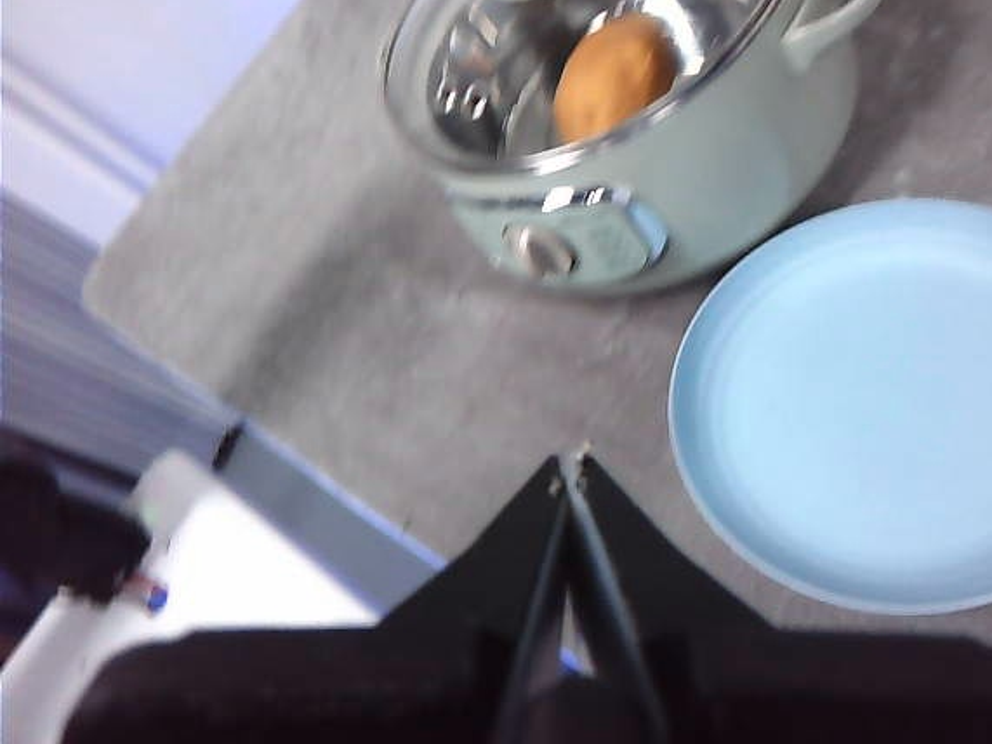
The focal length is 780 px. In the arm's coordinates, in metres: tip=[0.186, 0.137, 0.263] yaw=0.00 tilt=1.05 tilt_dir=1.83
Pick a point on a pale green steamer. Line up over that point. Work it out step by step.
Pale green steamer: pixel (695, 153)
Going straight down, the gripper lands at: (819, 718)
Error right in the picture ≈ 0.002 m
Error up in the picture ≈ 0.219 m
Picture right, in the arm's axes = (cos(yaw), sin(yaw)) = (cos(0.00), sin(0.00)) = (1.000, 0.000)
Picture up, in the arm's axes = (-sin(yaw), cos(yaw)) = (0.000, 1.000)
Move = error right · picture right + error up · picture up = 0.002 · (1.000, 0.000) + 0.219 · (0.000, 1.000) = (0.002, 0.219) m
Goal = tip + move = (0.186, 0.137) + (0.002, 0.219) = (0.188, 0.356) m
Distance to move = √(0.002² + 0.219²) = 0.219 m
Lined up already (within 0.02 m)? 0.219 ≥ 0.02, so no
